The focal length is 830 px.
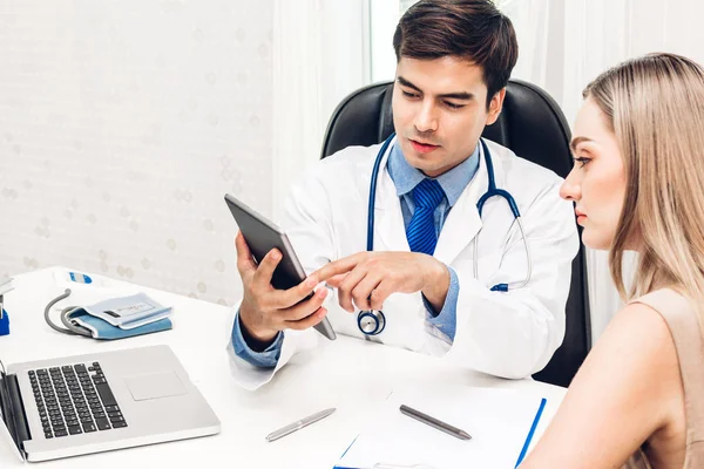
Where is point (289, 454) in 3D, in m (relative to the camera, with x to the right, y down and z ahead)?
(-0.08, 0.29, 1.10)

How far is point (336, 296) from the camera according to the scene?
1569 millimetres

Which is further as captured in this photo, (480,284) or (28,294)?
(28,294)

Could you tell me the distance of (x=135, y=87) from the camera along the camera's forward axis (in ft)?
8.95

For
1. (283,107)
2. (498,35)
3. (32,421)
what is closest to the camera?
(32,421)

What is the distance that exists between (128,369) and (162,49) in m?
1.52

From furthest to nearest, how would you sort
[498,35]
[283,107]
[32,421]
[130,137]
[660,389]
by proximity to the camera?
[130,137] > [283,107] > [498,35] > [32,421] > [660,389]

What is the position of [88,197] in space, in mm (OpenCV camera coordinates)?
(-946, -133, 2979)

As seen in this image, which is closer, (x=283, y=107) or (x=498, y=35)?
(x=498, y=35)

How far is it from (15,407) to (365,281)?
0.54 metres

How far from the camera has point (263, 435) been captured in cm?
115

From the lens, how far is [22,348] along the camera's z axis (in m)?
1.47

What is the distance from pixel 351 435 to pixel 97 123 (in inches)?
80.7

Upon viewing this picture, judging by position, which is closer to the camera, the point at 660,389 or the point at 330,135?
the point at 660,389

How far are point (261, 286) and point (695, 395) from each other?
62 centimetres

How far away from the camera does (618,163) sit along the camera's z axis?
0.98 metres

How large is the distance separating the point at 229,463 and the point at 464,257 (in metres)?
0.67

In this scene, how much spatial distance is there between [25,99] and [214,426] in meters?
2.25

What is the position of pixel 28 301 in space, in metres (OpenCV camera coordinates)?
(-0.66, 0.14, 1.68)

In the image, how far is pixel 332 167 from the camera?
66.7 inches

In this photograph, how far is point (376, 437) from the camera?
3.65ft

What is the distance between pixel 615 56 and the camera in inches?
71.7

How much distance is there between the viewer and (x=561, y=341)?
1.47 metres
